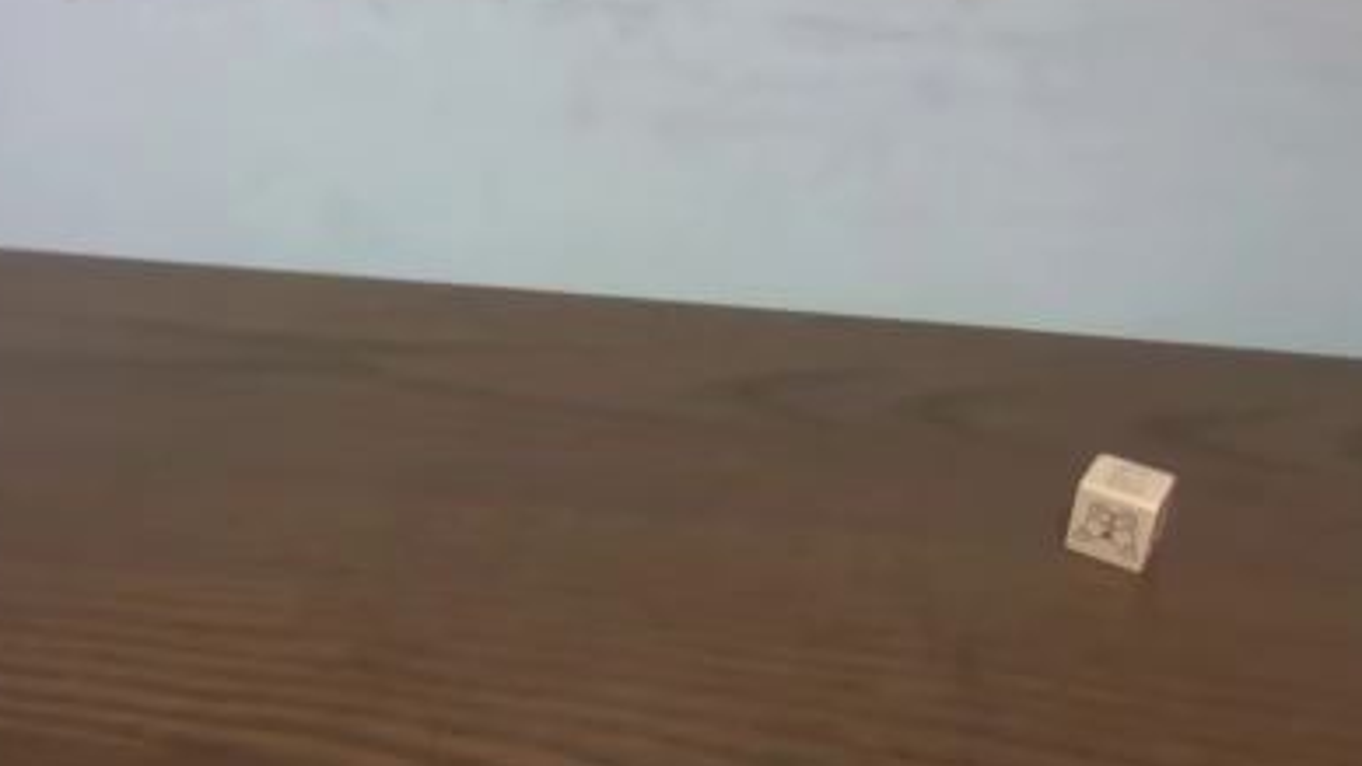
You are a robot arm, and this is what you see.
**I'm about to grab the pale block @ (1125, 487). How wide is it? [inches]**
1.3 inches

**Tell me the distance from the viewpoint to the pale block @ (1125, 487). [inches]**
16.7 inches

